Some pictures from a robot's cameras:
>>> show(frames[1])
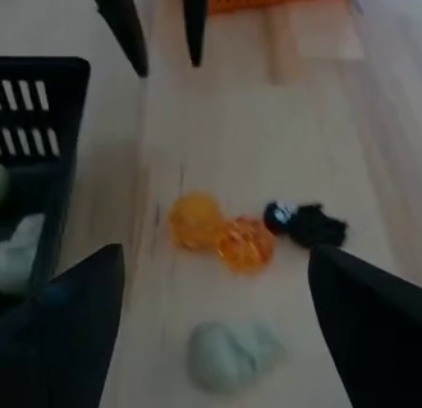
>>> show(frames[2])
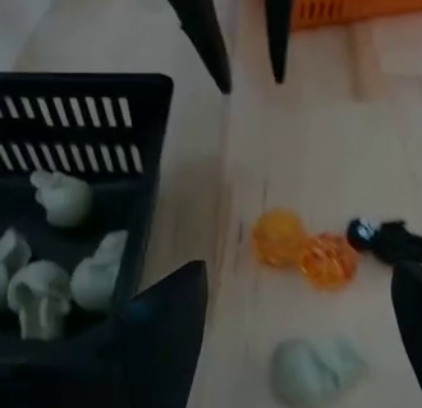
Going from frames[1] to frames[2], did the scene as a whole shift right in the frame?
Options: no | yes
yes
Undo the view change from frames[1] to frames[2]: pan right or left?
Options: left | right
right
